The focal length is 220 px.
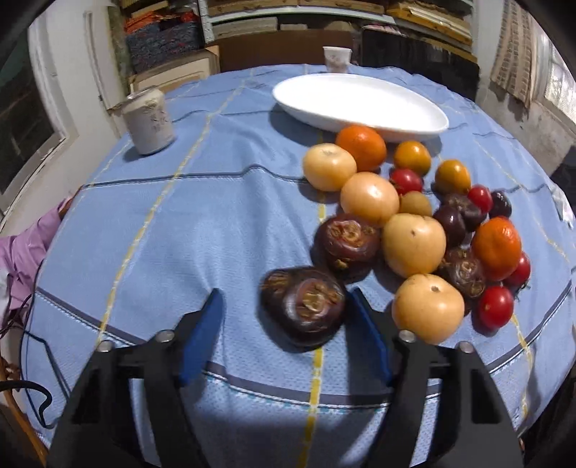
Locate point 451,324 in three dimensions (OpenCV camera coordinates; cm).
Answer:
(8.1, 4.2, 7.8)

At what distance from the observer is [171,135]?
25.9 centimetres

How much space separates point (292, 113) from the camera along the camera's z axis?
22.9cm

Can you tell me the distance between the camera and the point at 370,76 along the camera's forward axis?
0.474 m

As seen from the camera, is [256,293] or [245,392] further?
[256,293]

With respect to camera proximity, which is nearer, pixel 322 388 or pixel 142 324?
pixel 322 388

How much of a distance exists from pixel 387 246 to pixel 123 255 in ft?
0.644

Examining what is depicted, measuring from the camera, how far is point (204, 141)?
0.823 feet

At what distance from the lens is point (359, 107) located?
0.930 feet

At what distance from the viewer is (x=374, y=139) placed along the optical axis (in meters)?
0.167

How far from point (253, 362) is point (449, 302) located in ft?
0.343

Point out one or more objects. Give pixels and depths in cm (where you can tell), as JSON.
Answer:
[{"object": "pink cloth", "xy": [21, 252]}, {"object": "blue tablecloth", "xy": [151, 230], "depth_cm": 16.3}, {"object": "drink can", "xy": [147, 120], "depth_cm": 21.4}, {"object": "white oval plate", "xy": [360, 104], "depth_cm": 29.0}]

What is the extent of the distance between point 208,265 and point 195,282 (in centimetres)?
1.5

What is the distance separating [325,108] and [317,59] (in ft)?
3.835

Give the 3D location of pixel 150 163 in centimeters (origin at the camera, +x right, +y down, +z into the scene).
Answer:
(-17.2, -9.4, 23.5)

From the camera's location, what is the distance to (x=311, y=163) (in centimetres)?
16.1

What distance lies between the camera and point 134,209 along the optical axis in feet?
0.598

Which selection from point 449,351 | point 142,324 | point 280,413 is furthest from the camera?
point 142,324
